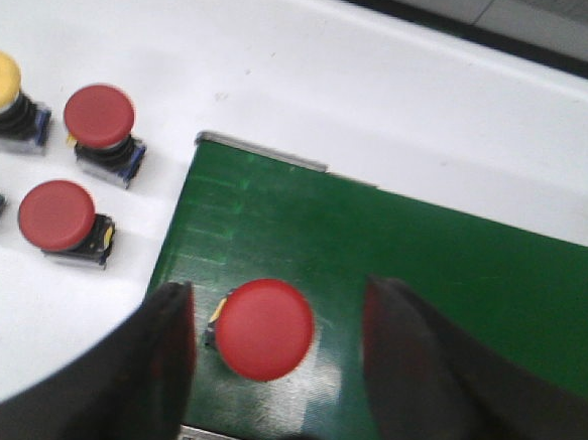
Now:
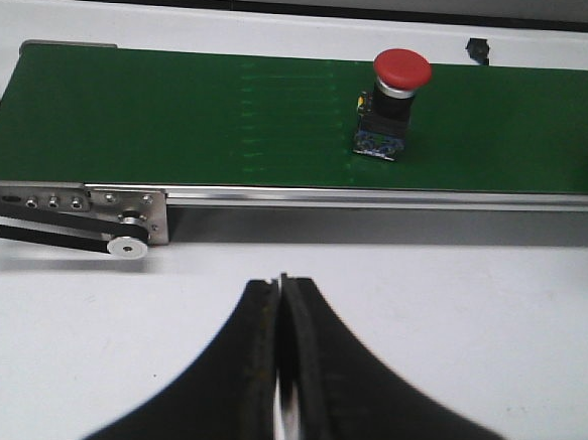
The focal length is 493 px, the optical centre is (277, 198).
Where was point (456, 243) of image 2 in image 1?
out of view
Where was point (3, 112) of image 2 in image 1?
[172, 276]
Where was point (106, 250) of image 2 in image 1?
out of view
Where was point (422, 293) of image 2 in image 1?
out of view
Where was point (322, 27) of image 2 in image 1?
[581, 102]
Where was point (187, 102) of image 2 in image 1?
hidden
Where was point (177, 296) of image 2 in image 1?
out of view
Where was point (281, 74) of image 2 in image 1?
[550, 272]
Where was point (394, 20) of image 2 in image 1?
out of view
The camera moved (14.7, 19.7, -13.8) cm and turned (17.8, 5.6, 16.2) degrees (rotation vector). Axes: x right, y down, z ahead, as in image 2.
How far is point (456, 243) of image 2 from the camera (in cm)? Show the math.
Same point in image 1: out of view, so can't triangulate
Depth by eye ≈ 42.1 cm
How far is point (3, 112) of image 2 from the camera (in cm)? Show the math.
Same point in image 1: (172, 276)
Lens distortion: small
Corrected for the turn = (172, 276) rotated by (-17.8, -5.6, -16.2) degrees = (159, 489)
Parallax in y = 489 - 112 = 377 px
Pixels from centre = 489 - 198 = 291 px
Depth = (focal length × move down - pixels from centre × move ahead) / parallax = (493 × 19.7 - 291 × (-13.8)) / 377 = (9712.1 - (-4015.8)) / 377 = 13727.9 / 377 = 36.4 cm
